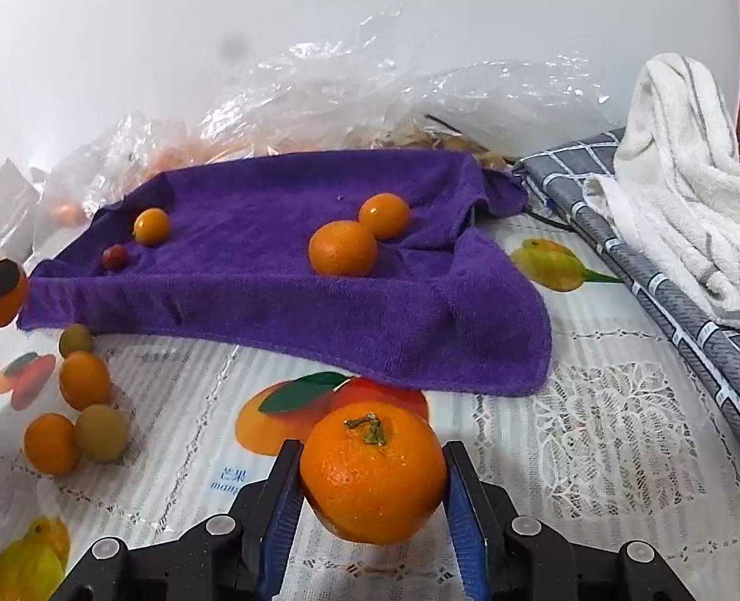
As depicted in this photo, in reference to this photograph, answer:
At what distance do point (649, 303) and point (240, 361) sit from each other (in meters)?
0.23

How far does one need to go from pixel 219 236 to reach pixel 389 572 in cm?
26.8

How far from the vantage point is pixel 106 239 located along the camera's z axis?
1.000 ft

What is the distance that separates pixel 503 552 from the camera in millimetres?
64

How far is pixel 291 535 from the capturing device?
3.30 inches

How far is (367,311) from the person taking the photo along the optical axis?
16.8 cm

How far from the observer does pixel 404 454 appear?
9.2cm

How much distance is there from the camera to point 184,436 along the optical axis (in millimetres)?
156

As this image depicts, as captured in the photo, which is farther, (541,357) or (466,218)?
(466,218)

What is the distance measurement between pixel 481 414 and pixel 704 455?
109mm

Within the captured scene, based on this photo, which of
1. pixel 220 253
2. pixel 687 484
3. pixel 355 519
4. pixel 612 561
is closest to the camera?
pixel 612 561

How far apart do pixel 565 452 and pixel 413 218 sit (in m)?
0.20

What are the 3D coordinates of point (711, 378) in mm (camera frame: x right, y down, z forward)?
(167, 31, 135)

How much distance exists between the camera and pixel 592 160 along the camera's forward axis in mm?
280

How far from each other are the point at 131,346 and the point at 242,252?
104 millimetres

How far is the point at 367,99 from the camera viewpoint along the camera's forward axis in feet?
1.17

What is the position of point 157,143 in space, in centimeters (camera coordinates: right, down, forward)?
(-25.3, -19.8, 39.9)

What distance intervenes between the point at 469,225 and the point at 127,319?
0.21 metres

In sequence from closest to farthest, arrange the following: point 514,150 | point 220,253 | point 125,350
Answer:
point 125,350 → point 220,253 → point 514,150

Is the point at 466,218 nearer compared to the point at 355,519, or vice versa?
the point at 355,519

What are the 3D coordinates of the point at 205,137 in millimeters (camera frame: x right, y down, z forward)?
(-183, -189, 391)

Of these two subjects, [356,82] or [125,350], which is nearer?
[125,350]

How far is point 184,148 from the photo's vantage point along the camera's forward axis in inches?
15.85
